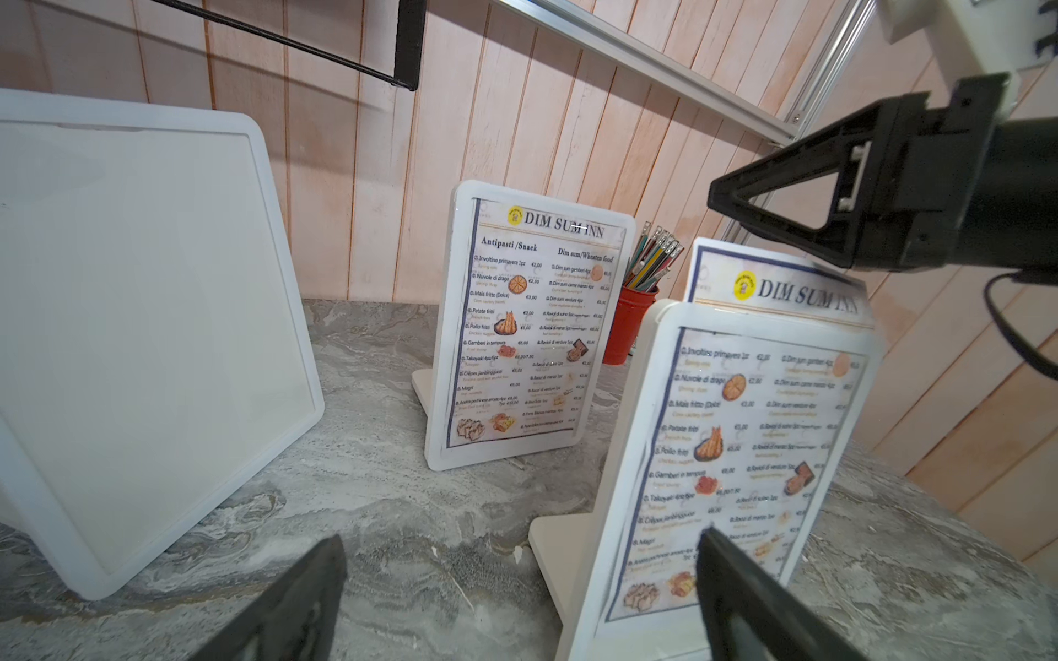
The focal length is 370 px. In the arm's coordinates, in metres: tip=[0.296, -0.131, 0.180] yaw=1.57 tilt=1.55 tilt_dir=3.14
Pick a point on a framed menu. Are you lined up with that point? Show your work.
Framed menu: at (747, 389)
Going straight down, the gripper lands: below the picture
Gap right in the picture ≈ 0.116 m
Gap up in the picture ≈ 0.093 m
Picture right, in the arm's axes = (cos(yaw), sin(yaw)) = (cos(1.57), sin(1.57)) = (0.001, 1.000)
Picture up, in the arm's axes = (-sin(yaw), cos(yaw)) = (-1.000, 0.001)
Move = gap right × picture right + gap up × picture up = 0.116 × (0.001, 1.000) + 0.093 × (-1.000, 0.001) = (-0.093, 0.116) m
Target = tip + move = (0.296, -0.131) + (-0.093, 0.116) = (0.203, -0.015) m
Distance to move = √((-0.093)² + 0.116²) = 0.149 m
Lined up (within 0.02 m)? 0.149 ≥ 0.02, so no
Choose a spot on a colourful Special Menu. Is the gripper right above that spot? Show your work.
Colourful Special Menu: at (541, 283)
Going straight down, the gripper lands: below the picture
Gap right in the picture ≈ 0.018 m
Gap up in the picture ≈ 0.209 m
Picture right, in the arm's axes = (cos(yaw), sin(yaw)) = (cos(1.57), sin(1.57)) = (0.001, 1.000)
Picture up, in the arm's axes = (-sin(yaw), cos(yaw)) = (-1.000, 0.001)
Move = gap right × picture right + gap up × picture up = 0.018 × (0.001, 1.000) + 0.209 × (-1.000, 0.001) = (-0.209, 0.018) m
Target = tip + move = (0.296, -0.131) + (-0.209, 0.018) = (0.087, -0.113) m
Distance to move = √((-0.209)² + 0.018²) = 0.210 m
Lined up (within 0.02 m)? 0.210 ≥ 0.02, so no
